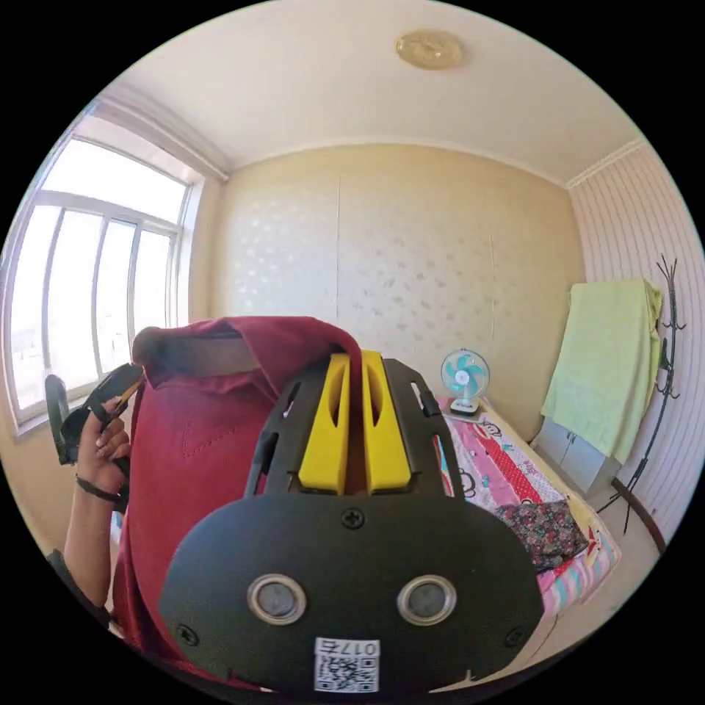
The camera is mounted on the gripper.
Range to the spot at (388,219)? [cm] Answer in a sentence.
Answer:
The camera depth at the spot at (388,219) is 169 centimeters.
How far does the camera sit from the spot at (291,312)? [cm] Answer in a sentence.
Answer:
Relative to the camera, the spot at (291,312) sits at a depth of 199 centimeters.
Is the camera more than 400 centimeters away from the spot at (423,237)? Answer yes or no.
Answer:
no
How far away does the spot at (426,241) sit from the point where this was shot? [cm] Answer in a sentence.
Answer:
The spot at (426,241) appears at a camera distance of 167 centimeters.
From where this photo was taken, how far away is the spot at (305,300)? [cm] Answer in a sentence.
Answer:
The range from the camera to the spot at (305,300) is 196 centimeters.
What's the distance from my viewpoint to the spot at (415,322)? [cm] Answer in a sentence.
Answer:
The distance from the camera to the spot at (415,322) is 184 centimeters.
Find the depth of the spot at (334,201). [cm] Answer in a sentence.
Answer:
The spot at (334,201) is at a depth of 172 centimeters.
